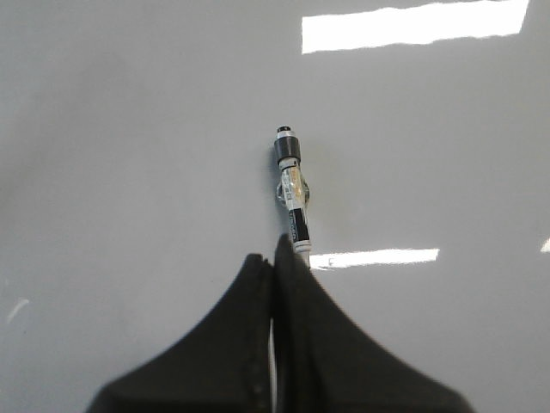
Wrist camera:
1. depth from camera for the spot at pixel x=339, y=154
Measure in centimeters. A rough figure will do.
I'd say 41 centimeters.
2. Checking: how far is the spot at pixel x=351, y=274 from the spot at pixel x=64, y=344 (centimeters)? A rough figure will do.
Looks like 25 centimeters.
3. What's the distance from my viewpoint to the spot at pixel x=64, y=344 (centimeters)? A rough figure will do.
Roughly 36 centimeters.
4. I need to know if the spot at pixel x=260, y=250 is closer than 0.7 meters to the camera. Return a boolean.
True
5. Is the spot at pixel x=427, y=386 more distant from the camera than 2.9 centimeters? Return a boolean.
True
